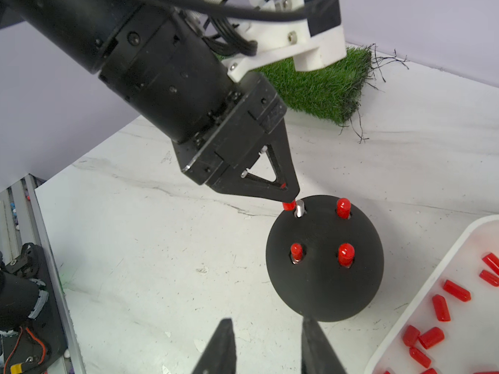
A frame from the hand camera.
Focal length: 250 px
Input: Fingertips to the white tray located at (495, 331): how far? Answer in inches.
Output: 11.3
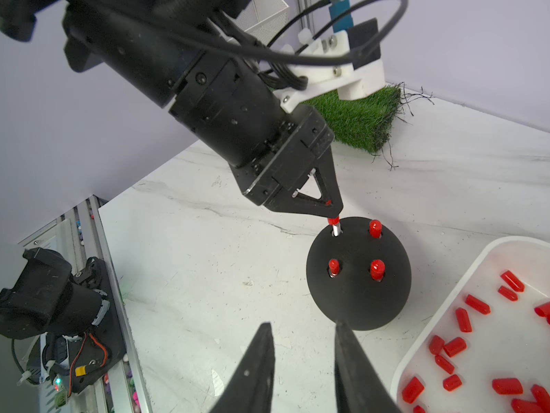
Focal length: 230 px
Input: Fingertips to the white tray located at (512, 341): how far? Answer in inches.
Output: 11.7
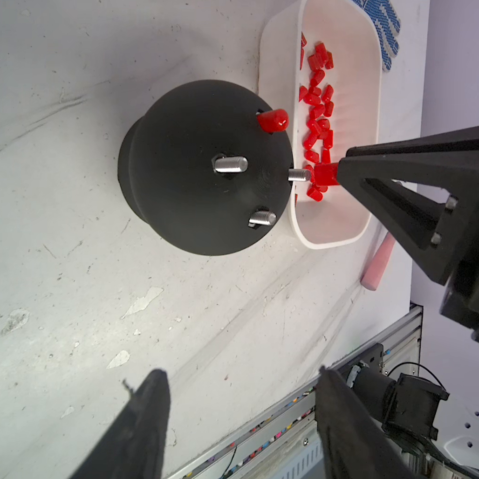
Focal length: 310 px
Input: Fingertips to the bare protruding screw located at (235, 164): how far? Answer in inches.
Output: 4.2
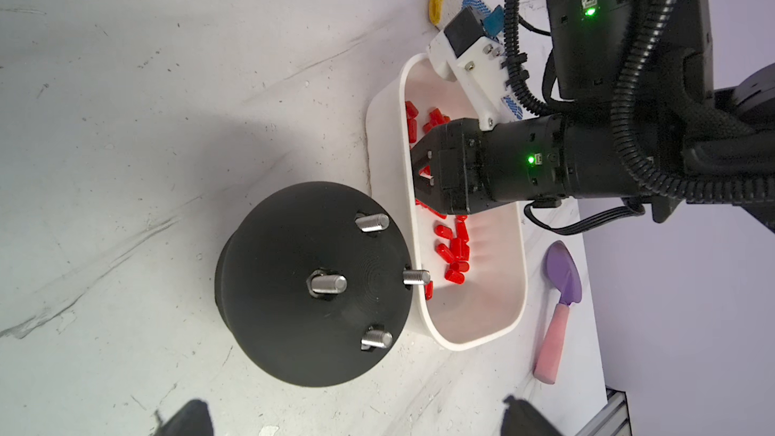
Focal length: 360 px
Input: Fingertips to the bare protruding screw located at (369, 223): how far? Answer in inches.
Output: 4.2
